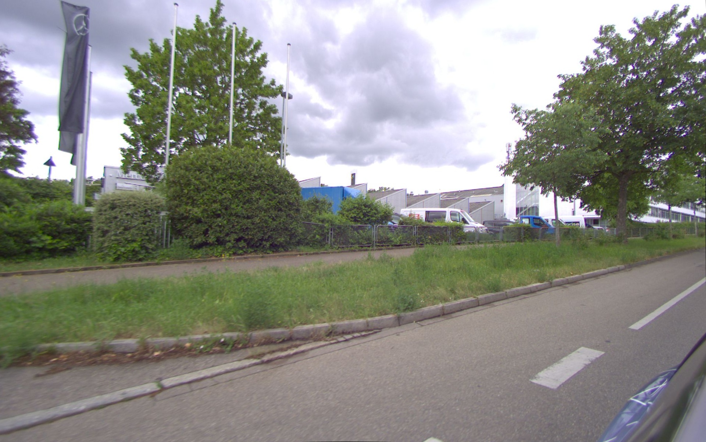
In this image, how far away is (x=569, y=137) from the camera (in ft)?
44.5

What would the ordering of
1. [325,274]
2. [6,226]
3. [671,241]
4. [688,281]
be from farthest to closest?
1. [671,241]
2. [688,281]
3. [6,226]
4. [325,274]

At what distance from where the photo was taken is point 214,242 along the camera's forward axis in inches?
417

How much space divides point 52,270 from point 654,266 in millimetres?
17032

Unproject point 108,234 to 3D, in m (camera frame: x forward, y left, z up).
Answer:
(8.99, 5.90, -0.43)

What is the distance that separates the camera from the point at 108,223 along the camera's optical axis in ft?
29.6

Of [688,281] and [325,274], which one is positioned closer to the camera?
[325,274]

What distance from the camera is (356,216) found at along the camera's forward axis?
48.1 ft

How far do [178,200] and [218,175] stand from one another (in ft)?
4.27

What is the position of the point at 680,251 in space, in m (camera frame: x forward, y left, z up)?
(17.15, -15.59, -1.55)

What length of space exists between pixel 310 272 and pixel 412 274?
224 centimetres

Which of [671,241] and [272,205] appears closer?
[272,205]

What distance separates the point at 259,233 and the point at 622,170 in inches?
776

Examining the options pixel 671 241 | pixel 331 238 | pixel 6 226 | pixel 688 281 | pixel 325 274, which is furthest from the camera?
pixel 671 241

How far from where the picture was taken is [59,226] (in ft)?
30.1

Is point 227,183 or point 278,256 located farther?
point 278,256

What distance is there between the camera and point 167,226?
11.7 m

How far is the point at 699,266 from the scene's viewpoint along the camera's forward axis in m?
12.1

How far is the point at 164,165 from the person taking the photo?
11.0 m

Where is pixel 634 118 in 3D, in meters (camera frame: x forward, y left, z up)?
(16.74, -13.11, 4.31)

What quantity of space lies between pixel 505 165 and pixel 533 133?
1808 mm

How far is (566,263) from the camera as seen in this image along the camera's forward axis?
10601mm

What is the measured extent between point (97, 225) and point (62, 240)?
1096mm
